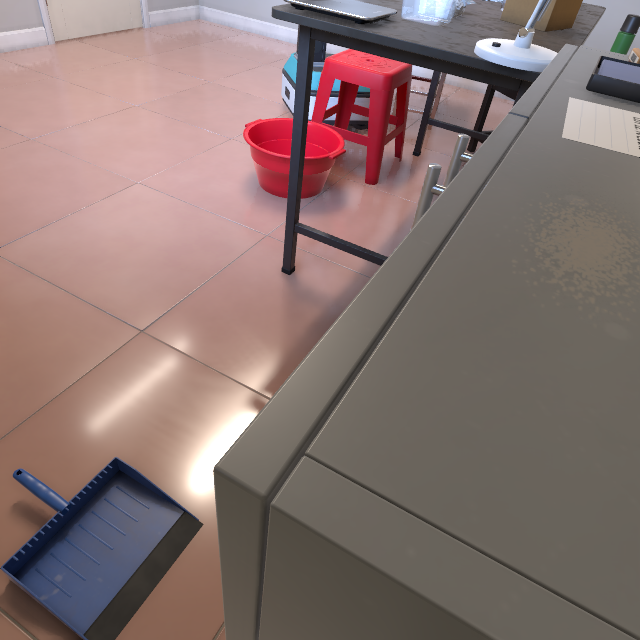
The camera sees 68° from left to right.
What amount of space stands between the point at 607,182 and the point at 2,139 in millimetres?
2376

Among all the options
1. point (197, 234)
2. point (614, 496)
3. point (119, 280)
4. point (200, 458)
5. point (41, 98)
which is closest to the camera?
point (614, 496)

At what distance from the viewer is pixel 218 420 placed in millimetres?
1086

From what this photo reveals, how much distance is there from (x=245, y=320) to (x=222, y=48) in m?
2.936

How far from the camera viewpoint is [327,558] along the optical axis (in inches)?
4.87

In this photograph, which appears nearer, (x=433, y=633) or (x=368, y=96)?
(x=433, y=633)

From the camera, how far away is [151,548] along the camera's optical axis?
86.2cm

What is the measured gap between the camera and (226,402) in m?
1.126

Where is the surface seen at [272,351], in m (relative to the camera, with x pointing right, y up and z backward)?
(-0.127, -0.084, -1.267)

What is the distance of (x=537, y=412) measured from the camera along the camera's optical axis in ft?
0.513

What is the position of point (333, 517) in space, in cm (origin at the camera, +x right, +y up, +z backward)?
(0.3, -5.1, -12.2)

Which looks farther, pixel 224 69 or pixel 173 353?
pixel 224 69

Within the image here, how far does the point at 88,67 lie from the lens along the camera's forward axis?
281.2 cm

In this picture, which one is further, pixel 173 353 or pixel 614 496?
pixel 173 353

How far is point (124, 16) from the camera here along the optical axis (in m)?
3.460

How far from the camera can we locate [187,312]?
4.406ft

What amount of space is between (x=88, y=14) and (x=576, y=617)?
4112 millimetres

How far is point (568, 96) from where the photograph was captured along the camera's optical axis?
45.7 cm

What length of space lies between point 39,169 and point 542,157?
2.022 metres

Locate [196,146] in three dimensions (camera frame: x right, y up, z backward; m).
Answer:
(-0.564, 0.792, -2.166)

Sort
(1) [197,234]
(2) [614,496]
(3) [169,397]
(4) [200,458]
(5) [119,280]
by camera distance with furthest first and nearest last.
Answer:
(1) [197,234] → (5) [119,280] → (3) [169,397] → (4) [200,458] → (2) [614,496]

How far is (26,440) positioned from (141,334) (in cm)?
36.8
